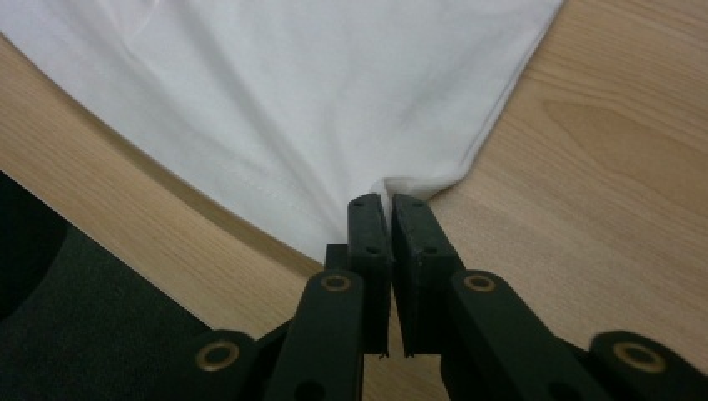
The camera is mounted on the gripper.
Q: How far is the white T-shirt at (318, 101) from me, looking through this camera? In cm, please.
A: Estimated at 13.3cm.
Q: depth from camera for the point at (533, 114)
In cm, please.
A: I'd estimate 13.8cm.
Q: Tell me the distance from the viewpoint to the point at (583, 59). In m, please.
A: It's 0.142m away.
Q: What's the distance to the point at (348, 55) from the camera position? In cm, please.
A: The camera is 14.4cm from the point at (348, 55).
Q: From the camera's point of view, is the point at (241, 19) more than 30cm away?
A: No
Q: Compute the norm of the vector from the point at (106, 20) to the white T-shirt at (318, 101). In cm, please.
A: Around 11.2cm.
